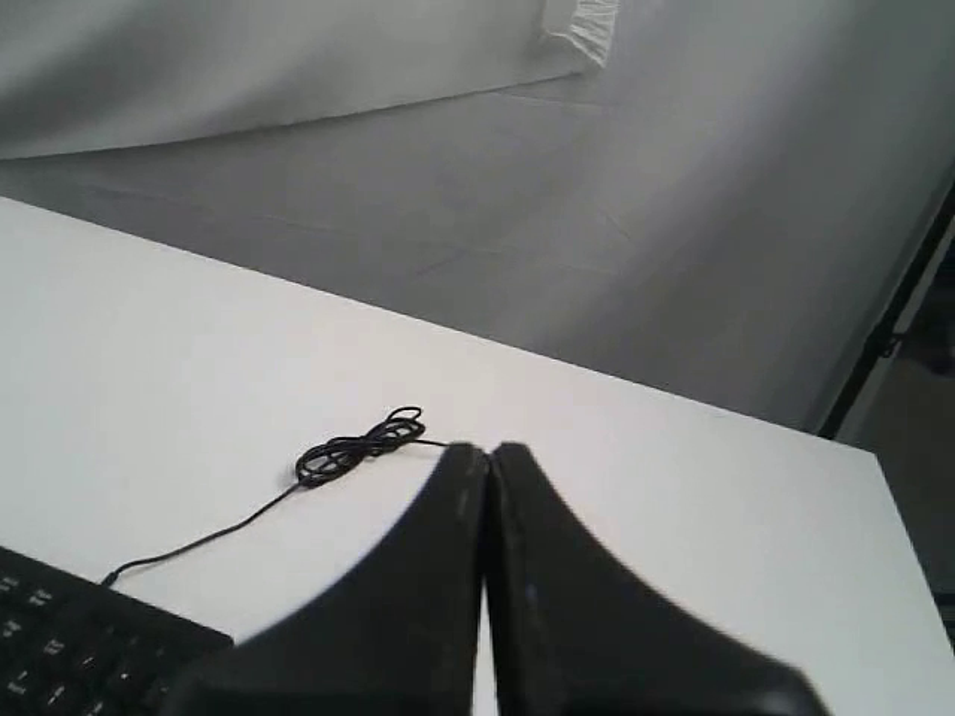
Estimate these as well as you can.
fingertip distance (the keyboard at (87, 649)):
0.315 m
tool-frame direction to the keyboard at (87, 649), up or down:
down
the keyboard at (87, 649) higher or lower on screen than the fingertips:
lower
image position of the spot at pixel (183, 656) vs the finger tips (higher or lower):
lower
